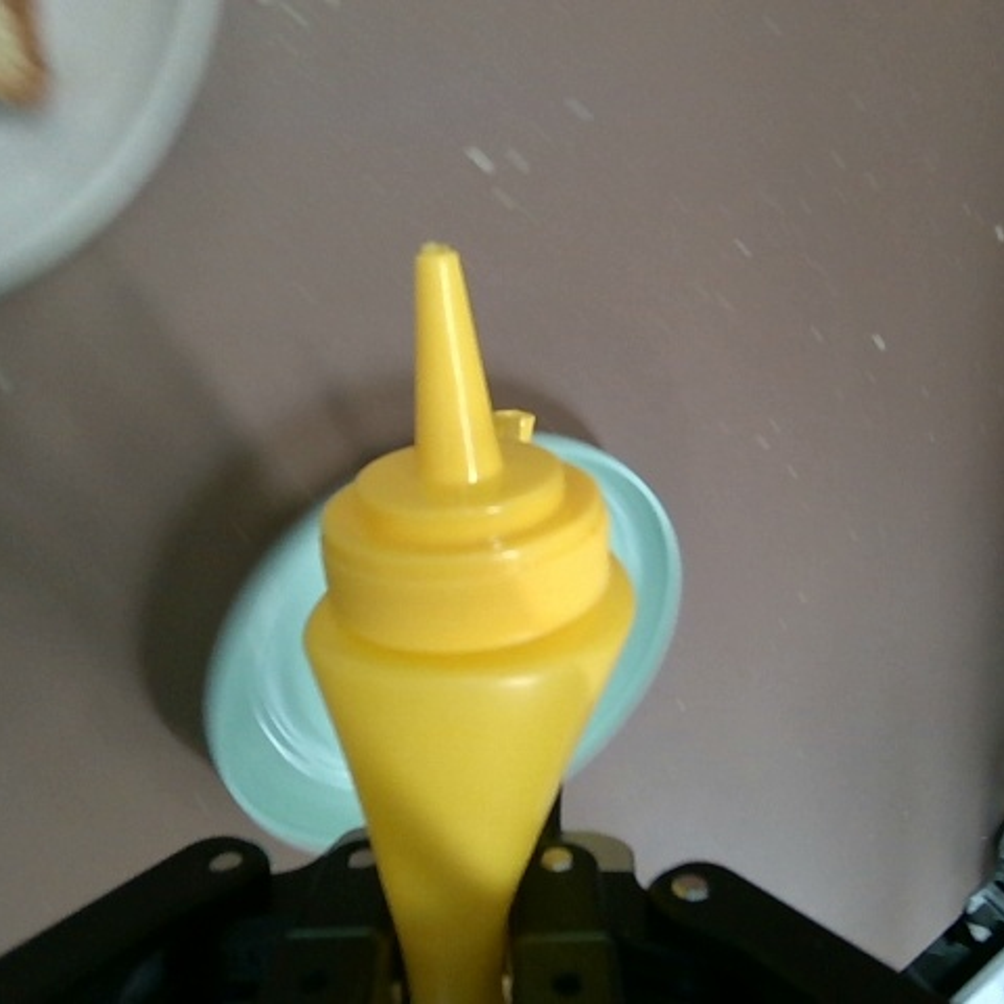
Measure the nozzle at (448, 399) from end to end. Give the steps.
Real span: about 2.7 cm
Edge pixels: (423, 247), (463, 486)
Span in the image = sqrt((463 - 423)^2 + (486 - 247)^2) = 242 px
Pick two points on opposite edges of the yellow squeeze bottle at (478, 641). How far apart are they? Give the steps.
Real span: about 3.5 cm
Edge pixels: (326, 589), (603, 684)
Span in the image = sqrt((603 - 326)^2 + (684 - 589)^2) = 293 px
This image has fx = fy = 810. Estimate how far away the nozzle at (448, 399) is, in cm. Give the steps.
Distance from the camera = focal length * real span / span in the image = 810 * 2.7 / 242 = 9.0 cm
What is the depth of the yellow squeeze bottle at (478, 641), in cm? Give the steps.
Distance from the camera = focal length * real span / span in the image = 810 * 3.5 / 293 = 9.7 cm
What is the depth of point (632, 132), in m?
0.285
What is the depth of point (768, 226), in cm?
33.6
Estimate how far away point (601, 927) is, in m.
0.099
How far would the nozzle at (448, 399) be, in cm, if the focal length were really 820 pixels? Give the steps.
Distance from the camera = focal length * real span / span in the image = 820 * 2.7 / 242 = 9.1 cm
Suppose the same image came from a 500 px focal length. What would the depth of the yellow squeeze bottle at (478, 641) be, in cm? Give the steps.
Distance from the camera = focal length * real span / span in the image = 500 * 3.5 / 293 = 6.0 cm
